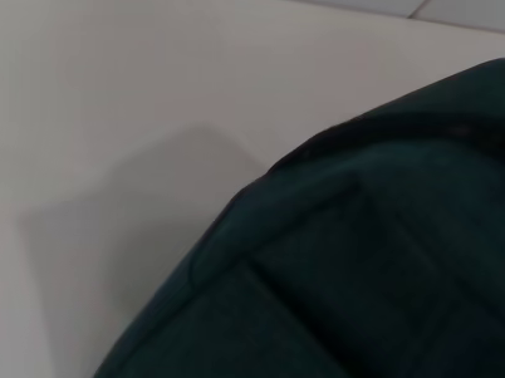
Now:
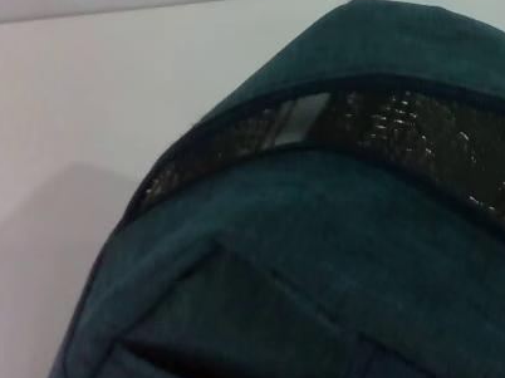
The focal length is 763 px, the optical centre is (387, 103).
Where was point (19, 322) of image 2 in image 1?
[45, 266]
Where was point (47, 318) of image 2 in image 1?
[72, 269]
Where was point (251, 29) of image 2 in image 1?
[318, 38]
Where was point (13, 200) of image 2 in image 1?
[65, 146]
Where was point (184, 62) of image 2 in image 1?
[249, 53]
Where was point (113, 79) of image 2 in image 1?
[182, 53]
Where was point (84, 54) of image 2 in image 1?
[160, 22]
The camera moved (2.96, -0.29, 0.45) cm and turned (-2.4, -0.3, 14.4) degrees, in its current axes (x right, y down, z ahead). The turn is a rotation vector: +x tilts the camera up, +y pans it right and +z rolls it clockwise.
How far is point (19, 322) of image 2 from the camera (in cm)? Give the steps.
Same point in image 1: (45, 266)
Lens distortion: small
With the camera's turn undone = (45, 266) rotated by (2.4, 0.3, -14.4) degrees = (100, 311)
Shift in x = 100 - 19 = 81 px
Pixels from centre = 100 - 387 = -287 px
Depth = (focal length × move right - pixels from centre × move ahead) / shift = (763 × 2.96 - (-287) × 0.45) / 81 = (2258.48 - (-129.15)) / 81 = 2387.63 / 81 = 29.5 cm
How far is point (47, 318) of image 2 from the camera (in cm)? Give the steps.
Same point in image 1: (72, 269)
Lens distortion: small
With the camera's turn undone = (72, 269) rotated by (2.4, 0.3, -14.4) degrees = (126, 307)
Shift in x = 126 - 47 = 79 px
Pixels from centre = 126 - 387 = -261 px
Depth = (focal length × move right - pixels from centre × move ahead) / shift = (763 × 2.96 - (-261) × 0.45) / 79 = (2258.48 - (-117.45)) / 79 = 2375.93 / 79 = 30.1 cm
